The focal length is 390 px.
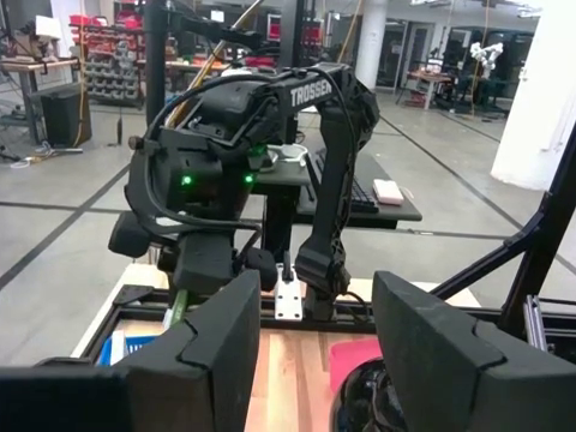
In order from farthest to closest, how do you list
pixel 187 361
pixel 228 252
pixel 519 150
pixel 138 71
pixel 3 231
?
pixel 138 71
pixel 519 150
pixel 3 231
pixel 228 252
pixel 187 361

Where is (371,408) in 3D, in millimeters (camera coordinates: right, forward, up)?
(71, 329, -164)

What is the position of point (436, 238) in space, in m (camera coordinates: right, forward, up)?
(1.079, 2.840, -0.162)

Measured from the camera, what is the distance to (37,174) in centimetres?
329.8

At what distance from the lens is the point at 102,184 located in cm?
325.8

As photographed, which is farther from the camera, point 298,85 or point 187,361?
point 298,85

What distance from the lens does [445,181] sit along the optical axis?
3.97 meters

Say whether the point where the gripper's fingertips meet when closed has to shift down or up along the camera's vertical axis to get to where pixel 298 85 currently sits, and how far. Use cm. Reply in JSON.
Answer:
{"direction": "up", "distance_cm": 16.3}

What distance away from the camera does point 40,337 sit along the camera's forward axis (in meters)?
1.69

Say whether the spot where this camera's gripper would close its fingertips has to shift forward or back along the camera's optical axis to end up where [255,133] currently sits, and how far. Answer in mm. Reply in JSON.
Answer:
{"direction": "forward", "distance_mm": 260}

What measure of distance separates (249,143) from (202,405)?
333 millimetres

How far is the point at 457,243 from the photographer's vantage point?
281.0cm

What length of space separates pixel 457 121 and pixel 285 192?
19.029ft

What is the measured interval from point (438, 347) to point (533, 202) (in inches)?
167.28

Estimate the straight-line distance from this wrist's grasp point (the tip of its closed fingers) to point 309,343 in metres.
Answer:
0.60

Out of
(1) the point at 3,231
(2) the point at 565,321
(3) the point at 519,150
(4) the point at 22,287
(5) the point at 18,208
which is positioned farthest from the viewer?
(3) the point at 519,150

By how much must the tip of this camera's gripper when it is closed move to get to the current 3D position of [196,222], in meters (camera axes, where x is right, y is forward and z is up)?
(-0.096, 0.259, 0.014)

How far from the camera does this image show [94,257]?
2282mm

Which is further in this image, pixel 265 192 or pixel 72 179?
pixel 72 179

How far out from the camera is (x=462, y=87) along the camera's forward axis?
5.76 metres

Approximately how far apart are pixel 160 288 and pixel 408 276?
74.19 inches

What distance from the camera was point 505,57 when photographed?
17.862 feet

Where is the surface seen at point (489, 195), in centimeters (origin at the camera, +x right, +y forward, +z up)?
(191.5, 371.3, 20.0)

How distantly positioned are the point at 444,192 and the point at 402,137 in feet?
5.68

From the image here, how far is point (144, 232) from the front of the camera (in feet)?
1.27

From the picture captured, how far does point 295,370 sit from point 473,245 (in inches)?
100.35
